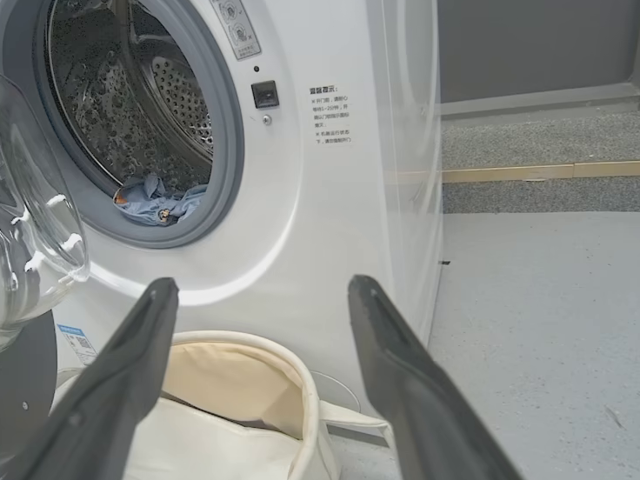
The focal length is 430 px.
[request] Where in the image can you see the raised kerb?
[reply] x=623, y=168
